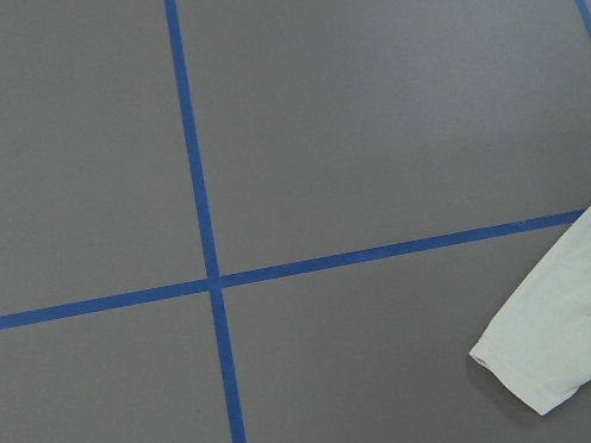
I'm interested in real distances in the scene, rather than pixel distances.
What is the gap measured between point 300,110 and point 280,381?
232 millimetres

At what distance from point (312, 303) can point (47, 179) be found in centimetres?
23.4

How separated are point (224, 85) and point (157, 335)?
221 millimetres

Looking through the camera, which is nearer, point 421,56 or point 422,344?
point 422,344

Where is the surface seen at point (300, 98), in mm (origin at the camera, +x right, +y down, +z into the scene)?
(5, -109, 495)

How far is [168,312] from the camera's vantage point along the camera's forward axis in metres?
0.429

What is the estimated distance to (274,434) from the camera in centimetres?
40.7

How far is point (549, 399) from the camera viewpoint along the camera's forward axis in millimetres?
421

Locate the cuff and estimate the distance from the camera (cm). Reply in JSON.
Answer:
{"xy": [522, 380], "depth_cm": 42.5}

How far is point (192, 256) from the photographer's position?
1.457 ft

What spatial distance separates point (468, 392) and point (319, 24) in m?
0.350

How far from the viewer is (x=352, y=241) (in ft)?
1.502

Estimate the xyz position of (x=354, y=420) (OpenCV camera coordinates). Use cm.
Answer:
(4.5, 15.1, 41.3)

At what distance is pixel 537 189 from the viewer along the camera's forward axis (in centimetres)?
48.4

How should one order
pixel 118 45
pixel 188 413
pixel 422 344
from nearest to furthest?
1. pixel 188 413
2. pixel 422 344
3. pixel 118 45

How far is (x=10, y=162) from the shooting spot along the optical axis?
457mm

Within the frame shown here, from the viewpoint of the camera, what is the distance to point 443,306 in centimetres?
44.6

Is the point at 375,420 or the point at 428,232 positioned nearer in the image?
the point at 375,420
